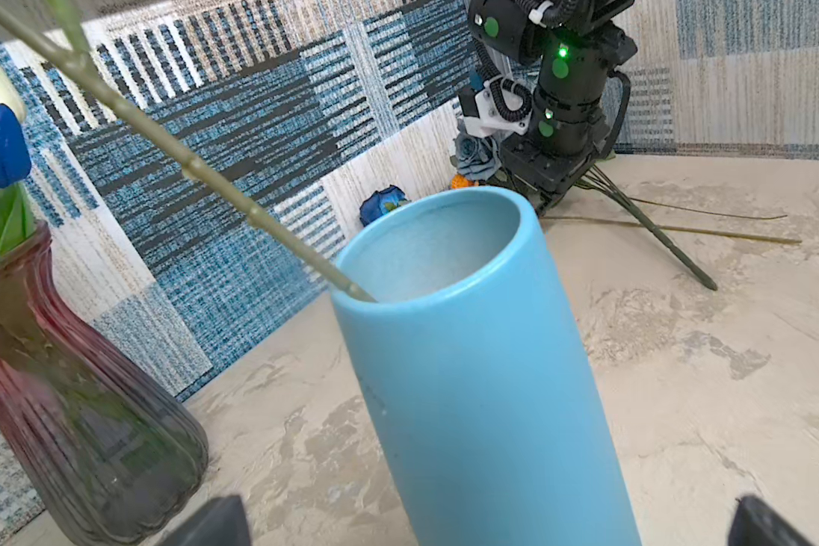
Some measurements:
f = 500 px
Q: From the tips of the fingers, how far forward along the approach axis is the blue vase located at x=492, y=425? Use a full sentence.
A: In the pointing direction, the distance still to close between the jaws and the blue vase located at x=492, y=425 is 47 millimeters.
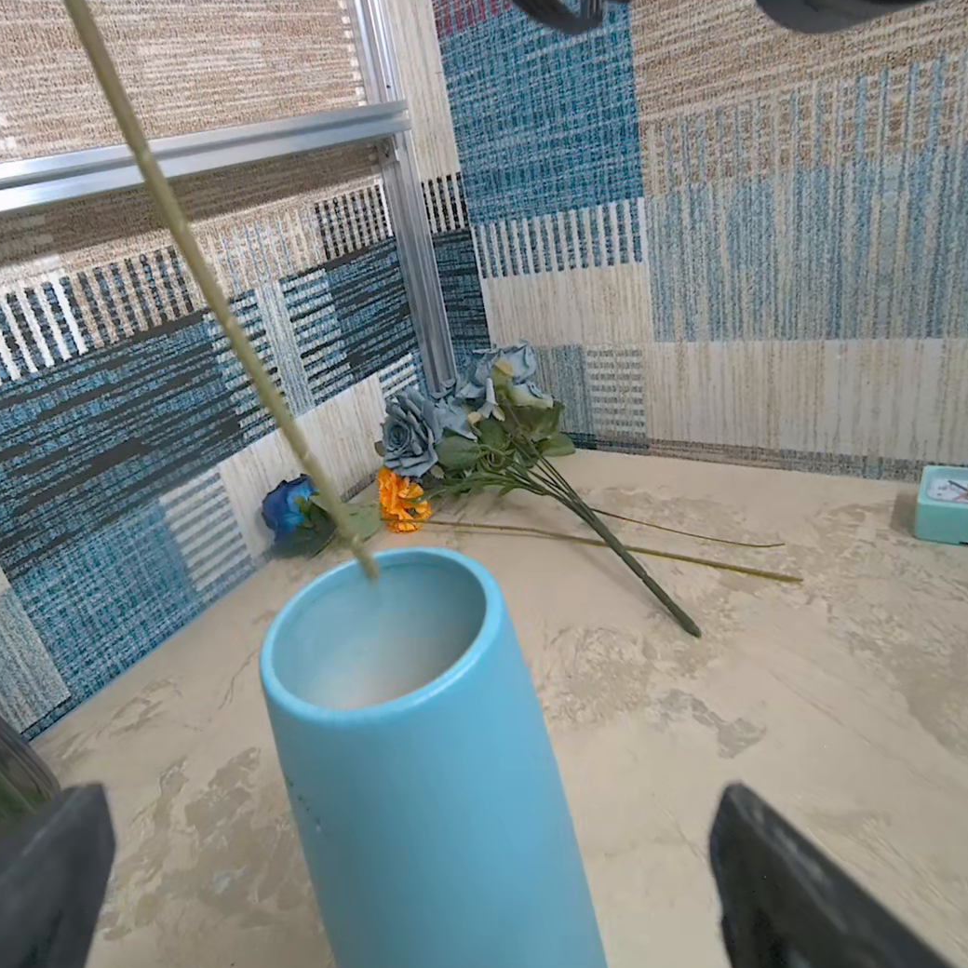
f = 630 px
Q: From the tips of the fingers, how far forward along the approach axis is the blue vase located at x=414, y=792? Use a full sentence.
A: In the pointing direction, the distance still to close between the jaws and the blue vase located at x=414, y=792 is 38 millimeters.
